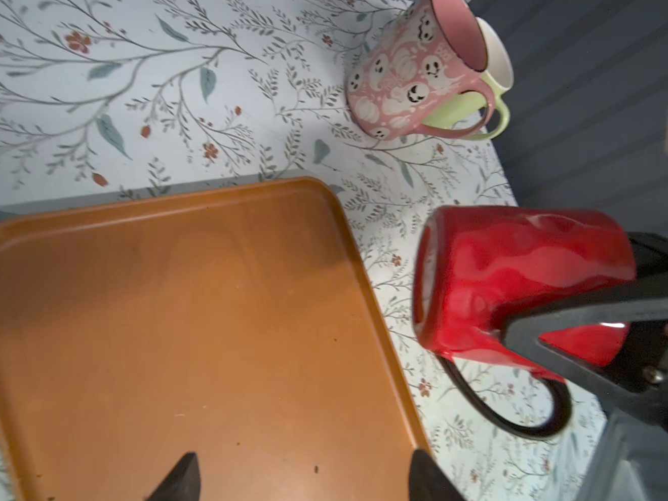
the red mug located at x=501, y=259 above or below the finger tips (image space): above
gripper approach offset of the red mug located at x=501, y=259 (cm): 8.8
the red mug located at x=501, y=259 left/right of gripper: right
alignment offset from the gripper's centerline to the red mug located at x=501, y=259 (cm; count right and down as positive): (9.7, -2.0)
